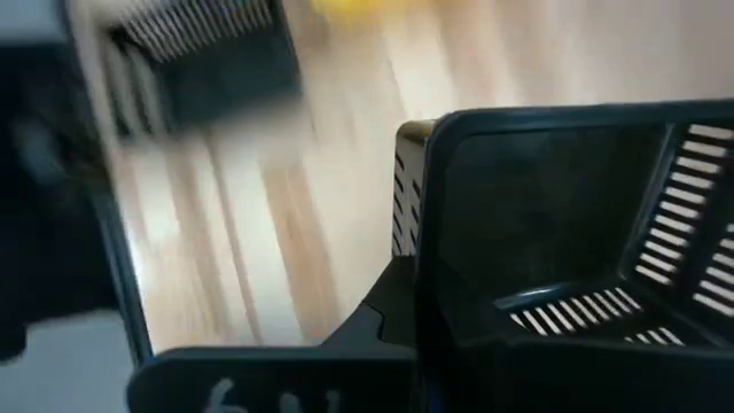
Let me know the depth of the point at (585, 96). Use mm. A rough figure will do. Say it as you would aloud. Three hundred nine millimetres
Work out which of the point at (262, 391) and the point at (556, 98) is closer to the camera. The point at (262, 391)
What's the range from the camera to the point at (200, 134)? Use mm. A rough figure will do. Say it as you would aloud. Three hundred fifty millimetres
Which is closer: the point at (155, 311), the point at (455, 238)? The point at (455, 238)
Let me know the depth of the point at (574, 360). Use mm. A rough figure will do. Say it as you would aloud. Thirty-four millimetres
